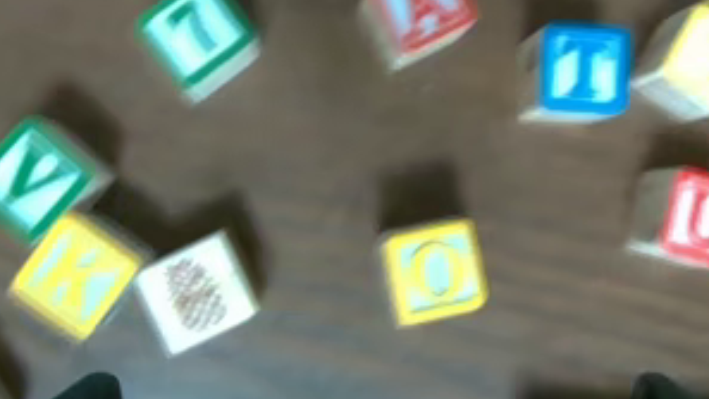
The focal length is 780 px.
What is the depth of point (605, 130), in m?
0.301
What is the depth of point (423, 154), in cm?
29.4
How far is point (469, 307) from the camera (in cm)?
26.1
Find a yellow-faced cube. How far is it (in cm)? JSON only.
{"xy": [84, 264], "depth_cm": 25.0}
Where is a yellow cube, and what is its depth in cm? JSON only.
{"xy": [435, 273], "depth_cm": 26.1}
